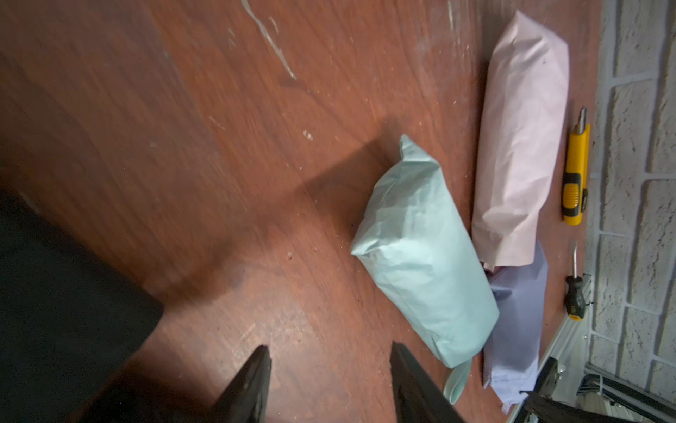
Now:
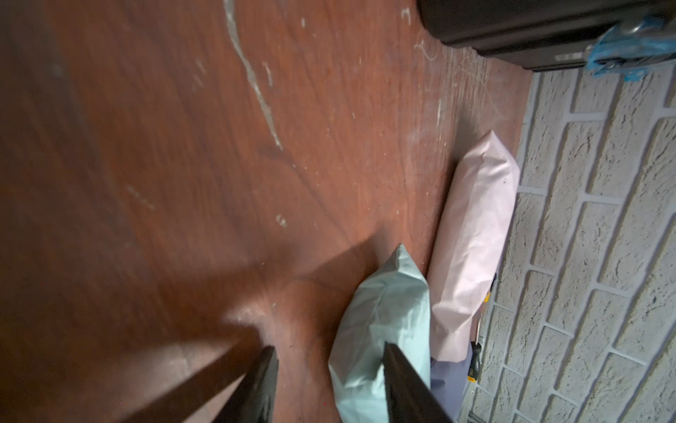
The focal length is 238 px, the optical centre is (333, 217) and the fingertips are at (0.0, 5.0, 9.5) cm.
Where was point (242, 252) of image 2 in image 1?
[284, 159]
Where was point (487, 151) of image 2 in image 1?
[517, 35]
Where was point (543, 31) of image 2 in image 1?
out of view
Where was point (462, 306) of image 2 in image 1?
[516, 208]
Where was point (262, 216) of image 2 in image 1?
[292, 131]
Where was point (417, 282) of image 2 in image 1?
[426, 165]
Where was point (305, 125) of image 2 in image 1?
[310, 57]
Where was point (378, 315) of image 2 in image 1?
[385, 201]
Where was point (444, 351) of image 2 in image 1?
[501, 256]
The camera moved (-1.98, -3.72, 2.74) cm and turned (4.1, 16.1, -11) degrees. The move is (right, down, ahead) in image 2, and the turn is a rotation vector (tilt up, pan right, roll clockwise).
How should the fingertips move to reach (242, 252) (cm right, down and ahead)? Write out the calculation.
Match in image 1: (284, 159)
Lens distortion: small, but non-square pixels can throw off triangulation
Depth by eye ≈ 8.1 cm
Right of the camera = (x − centre x) × depth / focal length = (242 − 333) × 8.1 / 238 = -3.1 cm
Down from the camera = (y − centre y) × depth / focal length = (252 − 217) × 8.1 / 238 = 1.2 cm
Offset = (right, down, depth) − fingertips = (-3.1, 1.2, 8.1) − (0.0, 5.0, 9.5) = (-3.1, -3.8, -1.4) cm
Is that point where the fingertips would close? no
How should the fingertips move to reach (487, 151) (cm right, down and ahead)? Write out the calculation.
Match in image 1: (517, 35)
Lens distortion: small
Without the rotation = (517, 35) rotated by (-4.1, -16.1, 11) degrees = (445, 111)
Parallax in x = 445 − 487 = -42 px
Pixels from centre = 445 − 333 = 112 px
Depth = (focal length × move right − pixels from centre × move ahead) / parallax = (238 × (-1.98) − 112 × 2.74) / (-42) = (-471.24 − 306.88) / (-42) = -778.12 / (-42) = 18.5 cm
Right of the camera ≈ 12.1 cm
Down from the camera ≈ -4.9 cm
Offset = (right, down, depth) − fingertips = (12.1, -4.9, 18.5) − (0.0, 5.0, 9.5) = (12.1, -9.9, 9.0) cm
Is that point where the fingertips would close? no
